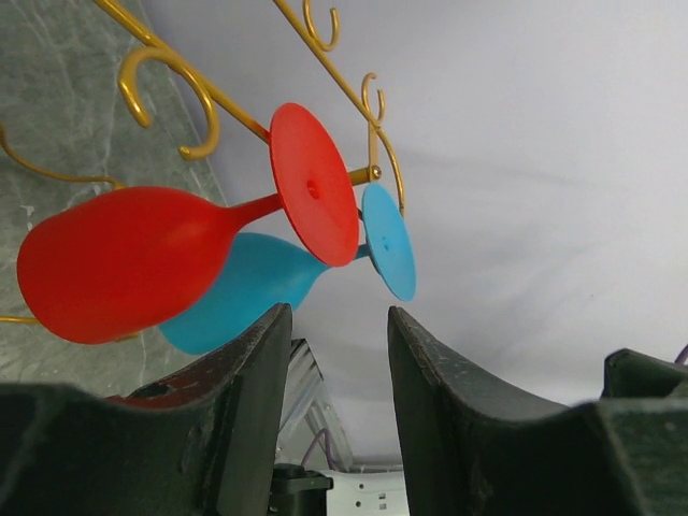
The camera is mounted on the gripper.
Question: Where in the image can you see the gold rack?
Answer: (x=172, y=65)

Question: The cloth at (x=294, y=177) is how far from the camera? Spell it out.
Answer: not in view

